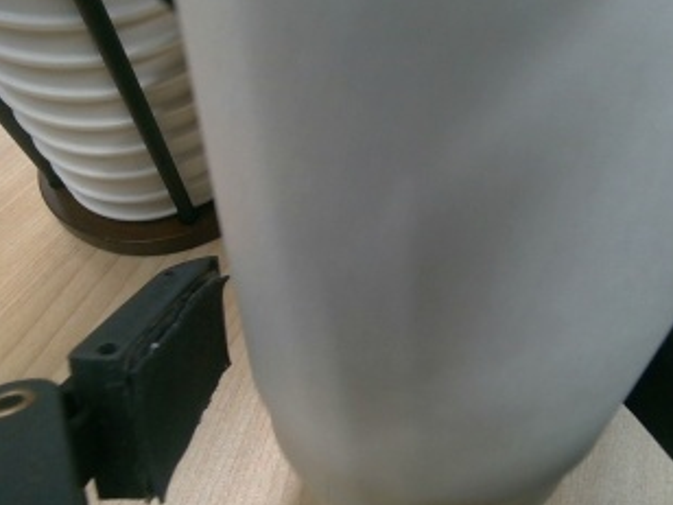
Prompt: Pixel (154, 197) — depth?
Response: 7.7 in

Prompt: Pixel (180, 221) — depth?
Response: 8.2 in

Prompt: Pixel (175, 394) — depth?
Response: 3.0 in

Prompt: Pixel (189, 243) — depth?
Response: 8.3 in

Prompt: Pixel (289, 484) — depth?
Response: 6.3 in

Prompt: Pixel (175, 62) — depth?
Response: 6.2 in

